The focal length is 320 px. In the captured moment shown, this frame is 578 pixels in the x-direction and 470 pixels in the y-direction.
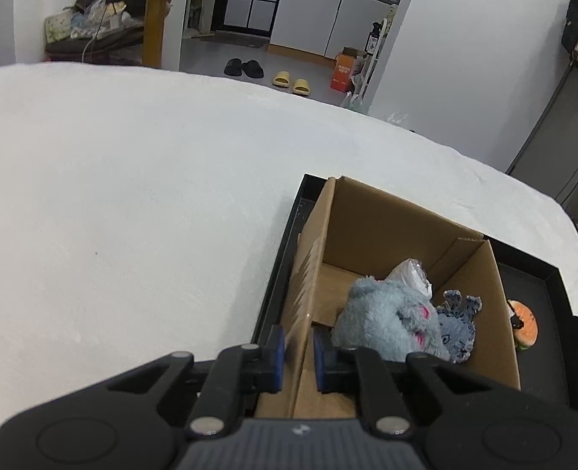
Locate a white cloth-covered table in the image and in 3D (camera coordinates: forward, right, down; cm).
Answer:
(112, 208), at (30.8, -19.3, -3.2)

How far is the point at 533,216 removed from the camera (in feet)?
1.741

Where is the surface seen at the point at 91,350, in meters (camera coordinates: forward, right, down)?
(0.202, -0.156, 0.087)

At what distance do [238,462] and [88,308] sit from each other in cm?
24.2

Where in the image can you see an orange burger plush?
[526, 325]

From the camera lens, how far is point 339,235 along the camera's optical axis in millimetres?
274

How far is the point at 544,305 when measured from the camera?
0.342 m

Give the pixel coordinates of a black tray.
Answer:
(556, 280)

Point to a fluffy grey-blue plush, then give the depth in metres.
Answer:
(381, 323), 0.189 metres

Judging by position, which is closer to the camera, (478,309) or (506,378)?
(506,378)

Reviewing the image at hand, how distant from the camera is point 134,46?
1101 mm

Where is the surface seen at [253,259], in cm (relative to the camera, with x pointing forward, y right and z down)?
(30.2, -3.4, 2.3)

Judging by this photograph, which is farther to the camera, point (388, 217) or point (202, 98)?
point (202, 98)

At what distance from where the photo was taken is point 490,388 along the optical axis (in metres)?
0.064

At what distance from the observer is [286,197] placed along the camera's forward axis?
14.93 inches

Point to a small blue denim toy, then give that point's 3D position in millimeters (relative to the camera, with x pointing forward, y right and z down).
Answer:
(458, 327), at (219, 135, 72)

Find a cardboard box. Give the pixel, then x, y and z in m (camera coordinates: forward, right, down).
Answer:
[407,229], at (0.256, 0.100, -0.006)

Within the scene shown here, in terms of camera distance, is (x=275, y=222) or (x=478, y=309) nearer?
(x=478, y=309)

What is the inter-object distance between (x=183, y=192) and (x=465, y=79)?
1.525 meters

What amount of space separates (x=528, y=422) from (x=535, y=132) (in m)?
1.914

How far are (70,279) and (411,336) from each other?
288mm

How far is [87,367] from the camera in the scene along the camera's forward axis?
19.2 centimetres

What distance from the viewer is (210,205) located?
0.342 metres
